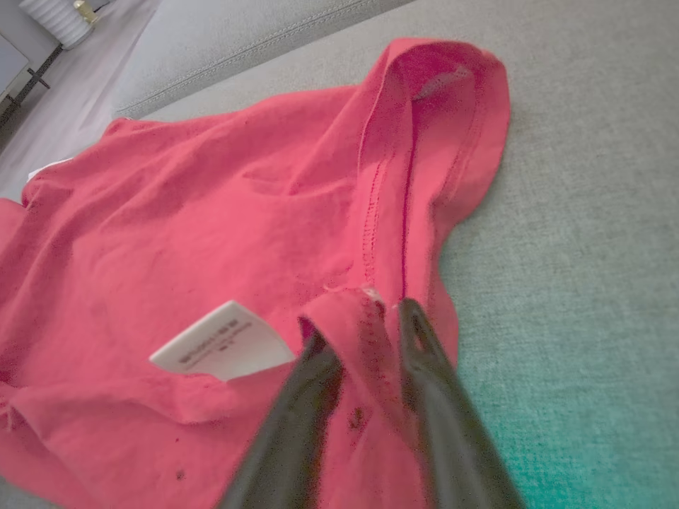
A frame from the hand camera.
Work out whether the hem at x=382, y=212 or point x=421, y=258 is the more distant one.
(A) point x=421, y=258
(B) the hem at x=382, y=212
(B)
What is the true 3D distance from point x=11, y=108 to the hem at x=382, y=212?
(A) 129.5 inches
(B) 207.3 inches
(A)
what is distance of point x=11, y=108 to the camera
(A) 54.3 inches
(B) 95.7 inches
(B)
Ranking point x=90, y=120 and point x=428, y=46 by distance from the camera, which comes out farther?
(A) point x=428, y=46
(B) point x=90, y=120
(B)
Along the viewing direction, how far away is point x=209, y=273?
(A) 12.0 inches
(B) 6.6 inches
(B)
